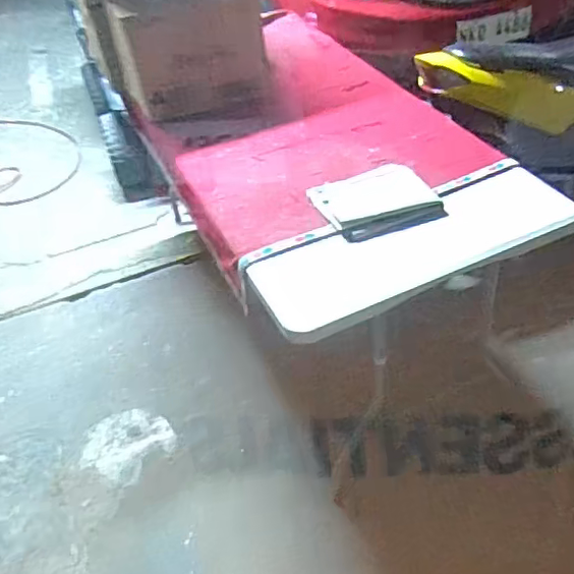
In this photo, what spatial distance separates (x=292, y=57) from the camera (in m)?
1.91

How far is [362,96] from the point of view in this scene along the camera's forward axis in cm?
173.1

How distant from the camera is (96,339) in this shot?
2.14 m

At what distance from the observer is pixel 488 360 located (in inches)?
62.81

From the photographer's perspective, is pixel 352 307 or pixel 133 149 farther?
pixel 133 149

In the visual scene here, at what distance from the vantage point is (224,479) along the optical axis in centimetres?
158.8

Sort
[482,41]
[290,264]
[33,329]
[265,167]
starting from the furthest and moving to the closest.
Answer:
[482,41] > [33,329] > [265,167] > [290,264]

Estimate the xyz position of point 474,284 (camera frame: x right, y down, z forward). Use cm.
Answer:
(51.2, -0.7, 159.3)

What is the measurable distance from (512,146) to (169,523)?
181.5 cm

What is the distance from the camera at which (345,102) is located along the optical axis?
67.97 inches

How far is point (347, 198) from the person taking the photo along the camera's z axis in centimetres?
130.7

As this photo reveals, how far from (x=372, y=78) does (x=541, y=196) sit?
2.425 feet

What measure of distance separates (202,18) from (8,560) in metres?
1.51

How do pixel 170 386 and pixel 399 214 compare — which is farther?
pixel 170 386

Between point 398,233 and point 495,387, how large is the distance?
61.5 cm

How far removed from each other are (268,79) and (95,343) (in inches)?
42.20

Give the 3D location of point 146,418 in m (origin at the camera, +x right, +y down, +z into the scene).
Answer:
(-0.422, 0.398, 1.828)

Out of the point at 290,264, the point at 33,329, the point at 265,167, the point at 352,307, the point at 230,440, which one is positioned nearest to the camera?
the point at 352,307

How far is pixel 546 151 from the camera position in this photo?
224.2cm

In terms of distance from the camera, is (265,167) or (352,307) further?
(265,167)

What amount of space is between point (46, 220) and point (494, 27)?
6.977ft

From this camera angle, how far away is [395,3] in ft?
8.33

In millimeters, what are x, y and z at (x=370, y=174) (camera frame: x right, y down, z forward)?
(196, -261, 1384)
